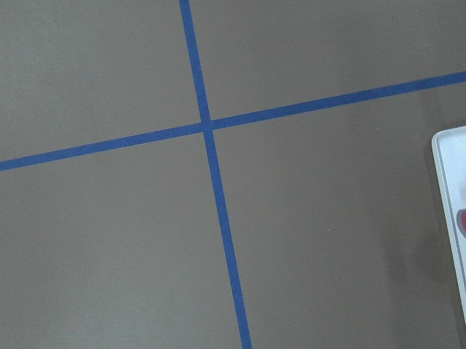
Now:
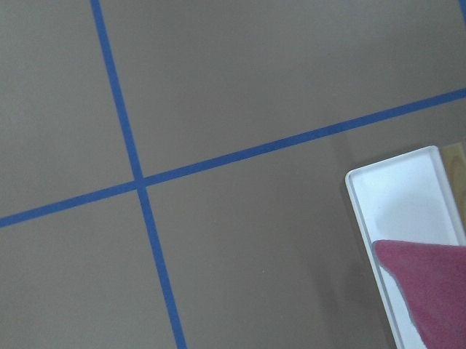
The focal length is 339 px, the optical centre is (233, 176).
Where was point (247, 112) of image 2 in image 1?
[328, 57]
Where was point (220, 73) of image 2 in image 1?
[303, 13]
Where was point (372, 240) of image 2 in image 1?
[454, 209]
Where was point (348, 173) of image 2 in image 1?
[436, 134]
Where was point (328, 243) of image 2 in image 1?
[403, 209]
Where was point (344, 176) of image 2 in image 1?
[431, 137]
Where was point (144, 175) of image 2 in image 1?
[212, 118]
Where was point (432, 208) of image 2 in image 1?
out of view
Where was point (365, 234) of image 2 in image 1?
[448, 203]
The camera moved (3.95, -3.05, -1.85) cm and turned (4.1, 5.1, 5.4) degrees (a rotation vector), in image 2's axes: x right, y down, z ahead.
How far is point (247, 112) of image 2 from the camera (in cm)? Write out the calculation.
Same point in image 1: (328, 57)
Lens distortion: small
Without the rotation = (328, 57) rotated by (-4.1, -5.1, -5.4) degrees = (285, 79)
Shift in x = 285 − 247 = 38 px
Pixels from centre = 285 − 233 = 52 px
Depth = (focal length × move right − pixels from centre × move ahead) ÷ shift = (339 × 3.95 − 52 × (-1.85)) ÷ 38 = (1339.05 − (-96.2)) ÷ 38 = 1435.25 ÷ 38 = 37.8 cm
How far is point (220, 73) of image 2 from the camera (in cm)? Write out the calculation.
Same point in image 1: (303, 13)
Lens distortion: small
Without the rotation = (303, 13) rotated by (-4.1, -5.1, -5.4) degrees = (257, 39)
Shift in x = 257 − 220 = 37 px
Pixels from centre = 257 − 233 = 24 px
Depth = (focal length × move right − pixels from centre × move ahead) ÷ shift = (339 × 3.95 − 24 × (-1.85)) ÷ 37 = (1339.05 − (-44.4)) ÷ 37 = 1383.45 ÷ 37 = 37.4 cm
